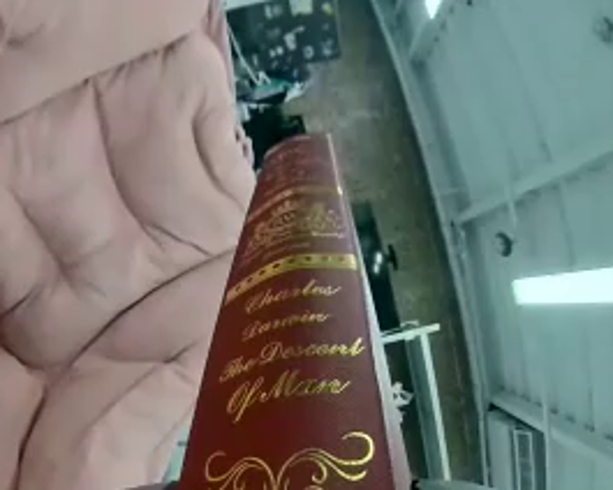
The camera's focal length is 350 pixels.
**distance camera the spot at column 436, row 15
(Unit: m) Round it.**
2.7 metres

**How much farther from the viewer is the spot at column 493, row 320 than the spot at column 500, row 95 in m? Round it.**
0.6 metres

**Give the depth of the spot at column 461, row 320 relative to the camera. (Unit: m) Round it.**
3.3 metres

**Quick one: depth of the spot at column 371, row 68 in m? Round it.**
3.8 metres

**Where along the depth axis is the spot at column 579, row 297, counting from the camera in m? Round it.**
1.7 metres

